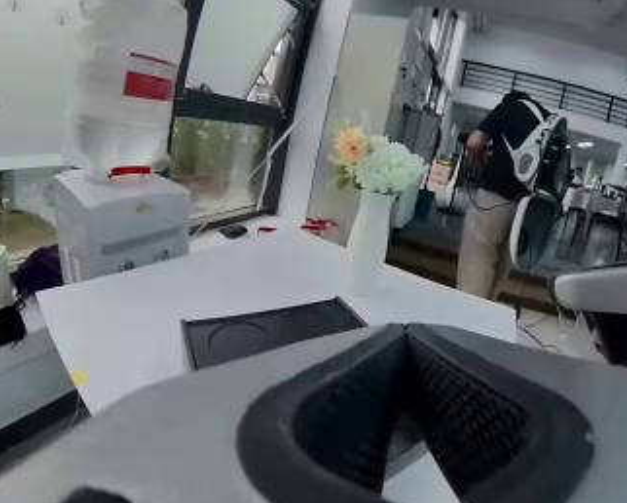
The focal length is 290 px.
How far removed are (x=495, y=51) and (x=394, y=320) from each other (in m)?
5.326

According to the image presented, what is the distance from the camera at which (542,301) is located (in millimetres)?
1932

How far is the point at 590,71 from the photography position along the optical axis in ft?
9.015

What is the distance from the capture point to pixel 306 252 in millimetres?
844

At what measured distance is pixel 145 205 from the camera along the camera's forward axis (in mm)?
738

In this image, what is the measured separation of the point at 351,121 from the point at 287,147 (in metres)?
0.514

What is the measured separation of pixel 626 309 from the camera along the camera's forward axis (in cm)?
12.3

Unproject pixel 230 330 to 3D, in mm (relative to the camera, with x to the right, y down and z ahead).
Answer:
(-112, 107, 416)

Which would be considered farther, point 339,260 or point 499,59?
point 499,59

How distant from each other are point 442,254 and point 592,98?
4027mm

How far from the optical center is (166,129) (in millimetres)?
774

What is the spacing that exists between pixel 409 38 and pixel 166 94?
1.575 meters

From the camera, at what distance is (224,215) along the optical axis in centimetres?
189.7

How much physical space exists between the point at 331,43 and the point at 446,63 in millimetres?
3329

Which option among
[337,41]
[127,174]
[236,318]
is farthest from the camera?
[337,41]

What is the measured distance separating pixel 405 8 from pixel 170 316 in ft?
10.562

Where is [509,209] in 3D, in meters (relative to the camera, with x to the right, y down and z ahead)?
(1.053, -0.192, 1.356)

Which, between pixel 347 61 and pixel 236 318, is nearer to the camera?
pixel 236 318

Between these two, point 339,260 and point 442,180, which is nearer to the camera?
point 339,260

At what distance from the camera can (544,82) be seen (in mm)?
3232

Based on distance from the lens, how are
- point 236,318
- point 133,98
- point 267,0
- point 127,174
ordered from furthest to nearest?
point 267,0 → point 127,174 → point 133,98 → point 236,318

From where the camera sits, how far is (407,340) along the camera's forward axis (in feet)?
0.344

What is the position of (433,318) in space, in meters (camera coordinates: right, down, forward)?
(0.246, 0.152, 0.601)
